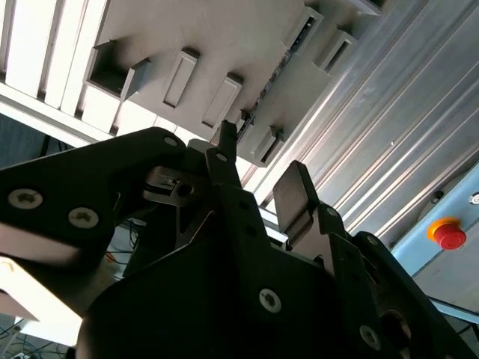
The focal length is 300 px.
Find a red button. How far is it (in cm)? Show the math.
Pixel: (449, 232)
Opposite edges: (438, 219), (453, 250)
Apparent size = √((453 - 438)² + (250 - 219)²) = 34 px
Actual size ≈ 3.6 cm
Depth = focal length · actual size / apparent size = 300 · 3.6 / 34 = 31.8 cm
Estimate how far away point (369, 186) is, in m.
0.36
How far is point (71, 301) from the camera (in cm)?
6.2
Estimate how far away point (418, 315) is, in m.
0.09
